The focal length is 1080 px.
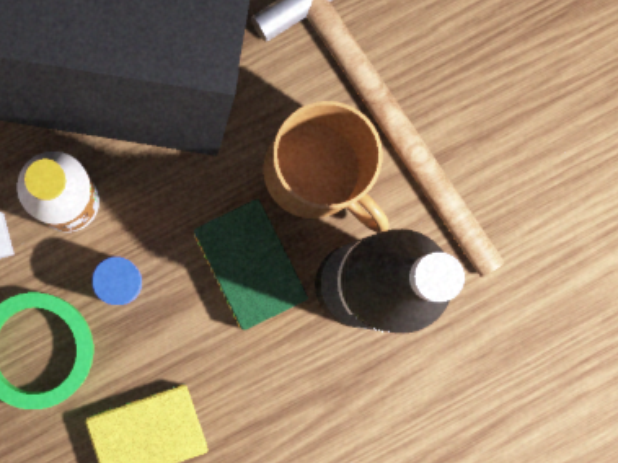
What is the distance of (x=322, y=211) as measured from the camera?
0.906 meters

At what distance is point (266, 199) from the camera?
978 millimetres

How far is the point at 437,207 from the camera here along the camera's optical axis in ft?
3.208

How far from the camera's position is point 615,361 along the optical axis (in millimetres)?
1007

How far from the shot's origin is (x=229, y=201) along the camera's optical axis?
0.974m

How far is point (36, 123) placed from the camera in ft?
3.067

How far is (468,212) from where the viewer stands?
3.205 feet

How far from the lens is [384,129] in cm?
97.9

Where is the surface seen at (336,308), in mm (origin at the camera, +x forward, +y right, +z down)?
(892, 22, 63)

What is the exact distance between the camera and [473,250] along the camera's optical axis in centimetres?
97.4
